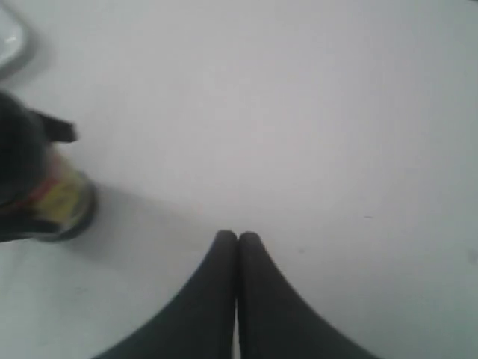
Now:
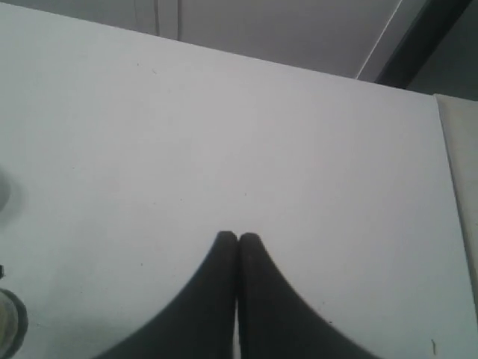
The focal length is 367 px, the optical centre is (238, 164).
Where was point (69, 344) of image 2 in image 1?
[108, 196]
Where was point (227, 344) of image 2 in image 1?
on the gripper
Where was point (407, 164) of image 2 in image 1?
[474, 76]
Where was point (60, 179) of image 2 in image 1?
[103, 36]
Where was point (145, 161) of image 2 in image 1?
[192, 31]
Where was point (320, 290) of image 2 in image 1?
[362, 186]
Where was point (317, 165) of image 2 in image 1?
[377, 63]
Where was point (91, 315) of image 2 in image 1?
[131, 173]
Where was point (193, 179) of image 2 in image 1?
[243, 58]
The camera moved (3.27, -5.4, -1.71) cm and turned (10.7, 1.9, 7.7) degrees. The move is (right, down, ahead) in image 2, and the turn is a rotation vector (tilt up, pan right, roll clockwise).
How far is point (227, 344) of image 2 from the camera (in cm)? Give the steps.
Match in image 1: it moves with the camera, so can't triangulate
Depth by eye ≈ 6.4 cm
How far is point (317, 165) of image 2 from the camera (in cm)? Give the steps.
Match in image 1: (377, 63)
Lens distortion: small
With the camera's turn undone = (377, 63) rotated by (-10.7, -1.9, -7.7) degrees = (349, 119)
Disparity in y = 119 - 165 = -46 px
Pixels from centre = 119 - 164 = -45 px
Depth = (focal length × move down - pixels from centre × move ahead) / disparity = (367 × (-5.4) - (-45) × (-1.71)) / (-46) = (-1981.8 - 76.95) / (-46) = -2058.75 / (-46) = 44.8 cm
